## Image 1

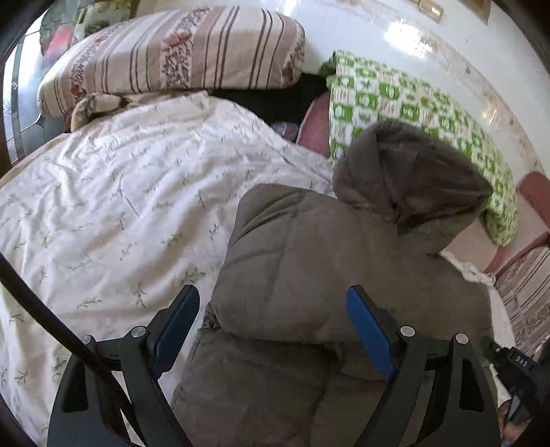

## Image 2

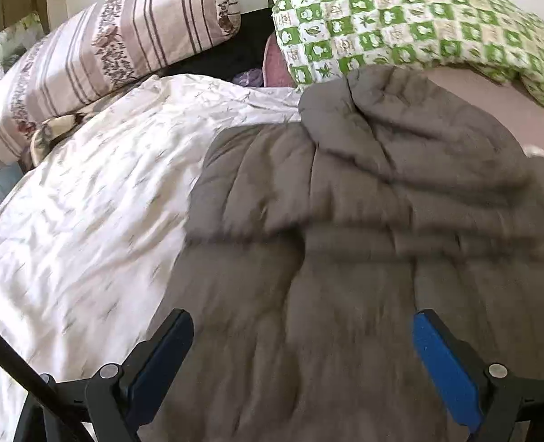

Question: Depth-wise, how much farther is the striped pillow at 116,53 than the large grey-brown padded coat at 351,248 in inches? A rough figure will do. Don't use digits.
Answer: nine inches

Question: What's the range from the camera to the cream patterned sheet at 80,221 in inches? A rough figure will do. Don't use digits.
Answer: twelve inches

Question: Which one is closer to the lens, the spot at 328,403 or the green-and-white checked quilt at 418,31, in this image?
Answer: the spot at 328,403

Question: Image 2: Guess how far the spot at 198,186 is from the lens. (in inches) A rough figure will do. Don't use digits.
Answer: ten inches

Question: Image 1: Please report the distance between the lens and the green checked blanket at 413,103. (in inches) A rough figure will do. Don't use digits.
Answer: twelve inches

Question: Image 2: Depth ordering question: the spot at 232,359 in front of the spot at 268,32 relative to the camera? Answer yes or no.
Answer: yes

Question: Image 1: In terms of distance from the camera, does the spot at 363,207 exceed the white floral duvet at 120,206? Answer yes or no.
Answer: yes

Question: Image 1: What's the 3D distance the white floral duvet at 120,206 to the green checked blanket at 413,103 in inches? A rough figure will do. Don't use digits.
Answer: twenty-one inches

